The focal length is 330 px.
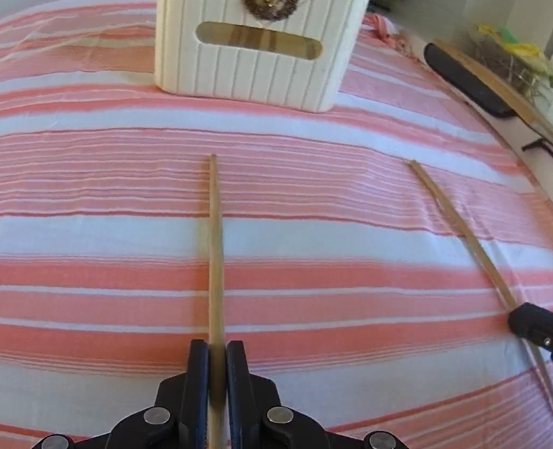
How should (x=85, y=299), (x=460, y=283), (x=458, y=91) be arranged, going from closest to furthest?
1. (x=85, y=299)
2. (x=460, y=283)
3. (x=458, y=91)

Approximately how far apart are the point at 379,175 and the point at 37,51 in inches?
15.54

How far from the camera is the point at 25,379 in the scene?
0.09 metres

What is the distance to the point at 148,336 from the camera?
4.55 inches

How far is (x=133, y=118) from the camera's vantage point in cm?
20.9

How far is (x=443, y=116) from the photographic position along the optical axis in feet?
1.25

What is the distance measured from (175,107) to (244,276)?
0.497 feet

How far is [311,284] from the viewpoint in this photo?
15.3cm

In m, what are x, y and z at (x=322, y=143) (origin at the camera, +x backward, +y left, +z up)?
(-0.241, -0.035, 0.060)

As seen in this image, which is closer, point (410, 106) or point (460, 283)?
point (460, 283)

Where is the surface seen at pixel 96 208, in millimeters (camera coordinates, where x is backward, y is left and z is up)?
(-150, 90, 10)

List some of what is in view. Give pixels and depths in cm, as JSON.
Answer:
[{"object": "black board", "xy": [465, 80], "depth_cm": 48.2}, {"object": "white ribbed organizer box", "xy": [259, 46], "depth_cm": 22.6}]

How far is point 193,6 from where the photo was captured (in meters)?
0.19

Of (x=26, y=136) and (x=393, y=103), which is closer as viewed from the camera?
(x=26, y=136)

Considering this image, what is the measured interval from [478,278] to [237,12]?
9.68 inches

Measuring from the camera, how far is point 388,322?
0.15 meters

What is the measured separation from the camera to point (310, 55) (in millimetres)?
237

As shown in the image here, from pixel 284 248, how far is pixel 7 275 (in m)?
0.14
